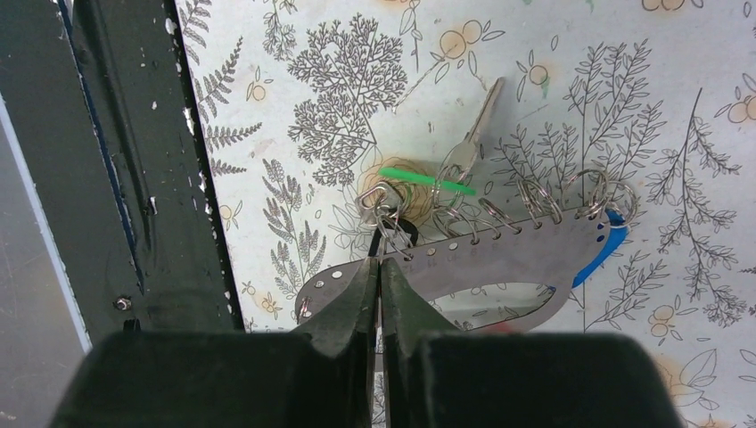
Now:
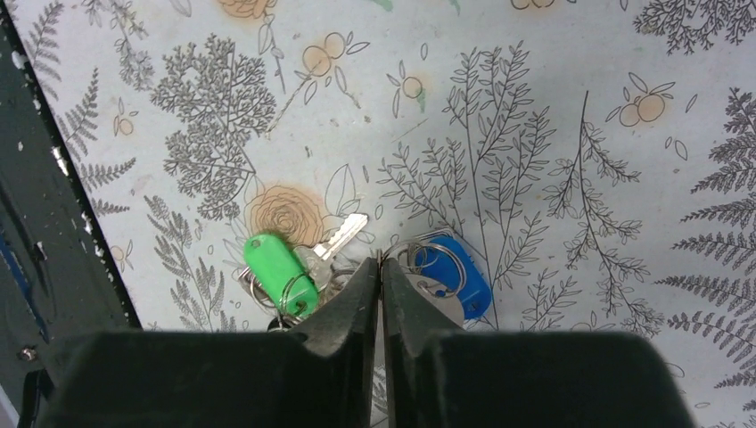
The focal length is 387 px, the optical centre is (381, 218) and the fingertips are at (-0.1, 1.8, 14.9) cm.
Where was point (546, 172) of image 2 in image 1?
[651, 160]
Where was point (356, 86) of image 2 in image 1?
[485, 70]
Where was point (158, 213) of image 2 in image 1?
[273, 176]
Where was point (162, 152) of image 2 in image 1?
[289, 118]
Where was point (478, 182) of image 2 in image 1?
[586, 166]
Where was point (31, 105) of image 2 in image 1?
[173, 68]
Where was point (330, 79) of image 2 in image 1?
[462, 62]
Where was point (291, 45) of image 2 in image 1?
[431, 29]
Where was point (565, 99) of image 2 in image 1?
[679, 94]
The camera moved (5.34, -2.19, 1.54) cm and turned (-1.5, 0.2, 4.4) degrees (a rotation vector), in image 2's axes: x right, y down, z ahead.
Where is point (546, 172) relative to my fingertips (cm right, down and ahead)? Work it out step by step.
In image 1: (651, 160)
Lens distortion: small
With the camera's turn undone = (651, 160) rotated by (1.5, -0.2, -4.4) degrees = (645, 129)
Parallax in x = 645 − 546 = 99 px
Pixels from centre = 645 − 381 = 264 px
Depth = (focal length × move right − pixels from centre × move ahead) / parallax = (387 × 5.34 − 264 × 1.54) / 99 = (2066.58 − 406.56) / 99 = 1660.02 / 99 = 16.8 cm
Right of the camera = (x − centre x) × depth / focal length = (546 − 381) × 16.8 / 387 = 7.2 cm
Down from the camera = (y − centre y) × depth / focal length = (172 − 218) × 16.8 / 387 = -2.0 cm
Offset = (right, down, depth) − fingertips = (7.2, -2.0, 16.8) − (-0.1, 1.8, 14.9) = (7.3, -3.8, 1.9) cm
Between the fingers? no
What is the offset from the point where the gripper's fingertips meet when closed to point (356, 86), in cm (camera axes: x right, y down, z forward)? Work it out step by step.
In image 1: (485, 70)
Lens distortion: small
With the camera's turn undone = (485, 70) rotated by (1.5, -0.2, -4.4) degrees = (472, 51)
Parallax in x = 472 − 356 = 116 px
Pixels from centre = 472 − 381 = 91 px
Depth = (focal length × move right − pixels from centre × move ahead) / parallax = (387 × 5.34 − 91 × 1.54) / 116 = (2066.58 − 140.14) / 116 = 1926.44 / 116 = 16.6 cm
Right of the camera = (x − centre x) × depth / focal length = (356 − 381) × 16.6 / 387 = -1.1 cm
Down from the camera = (y − centre y) × depth / focal length = (86 − 218) × 16.6 / 387 = -5.7 cm
Offset = (right, down, depth) − fingertips = (-1.1, -5.7, 16.6) − (-0.1, 1.8, 14.9) = (-1.0, -7.5, 1.7) cm
Between the fingers? no
